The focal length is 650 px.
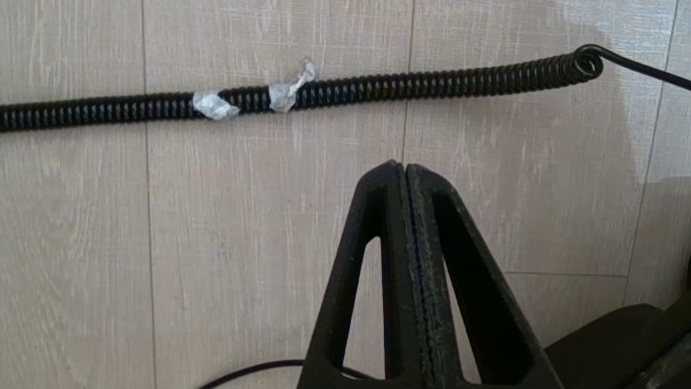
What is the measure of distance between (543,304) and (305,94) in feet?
0.882

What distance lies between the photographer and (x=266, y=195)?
52.0 cm

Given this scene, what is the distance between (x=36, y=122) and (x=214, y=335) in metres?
0.220

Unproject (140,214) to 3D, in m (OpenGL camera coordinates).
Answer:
(-0.165, -0.017, -0.522)

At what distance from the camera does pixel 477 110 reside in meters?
0.508

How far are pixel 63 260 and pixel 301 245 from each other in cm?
19.6

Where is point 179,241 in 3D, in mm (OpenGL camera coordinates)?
(-135, -39, -528)

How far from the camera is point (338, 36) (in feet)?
1.604

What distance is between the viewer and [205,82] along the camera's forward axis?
19.50 inches

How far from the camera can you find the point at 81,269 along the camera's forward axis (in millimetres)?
532

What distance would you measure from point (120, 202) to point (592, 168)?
380 millimetres

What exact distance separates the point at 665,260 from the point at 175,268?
0.410m

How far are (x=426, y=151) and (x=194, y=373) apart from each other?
273 mm

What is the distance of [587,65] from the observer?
431 millimetres

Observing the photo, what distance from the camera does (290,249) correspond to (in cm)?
53.3

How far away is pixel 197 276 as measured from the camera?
1.759 ft

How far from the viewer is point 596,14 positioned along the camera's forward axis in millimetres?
489

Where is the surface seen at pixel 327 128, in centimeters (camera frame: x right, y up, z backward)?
(-1.4, 5.1, -50.7)
